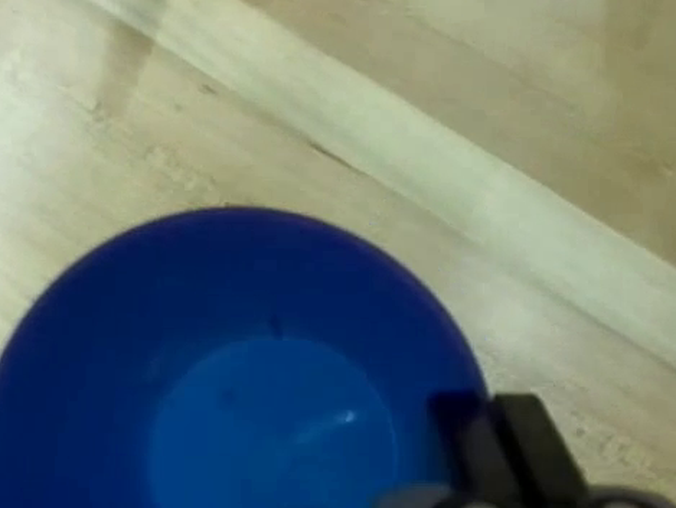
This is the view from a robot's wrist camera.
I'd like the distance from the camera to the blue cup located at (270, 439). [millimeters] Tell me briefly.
Estimated at 194 millimetres.
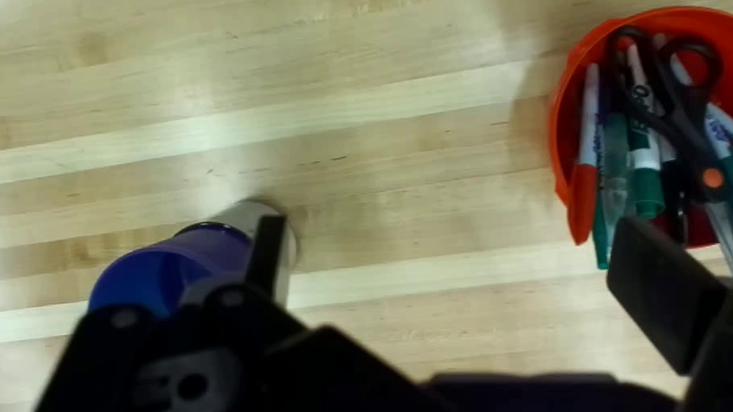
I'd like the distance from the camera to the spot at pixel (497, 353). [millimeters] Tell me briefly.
Estimated at 451 millimetres.
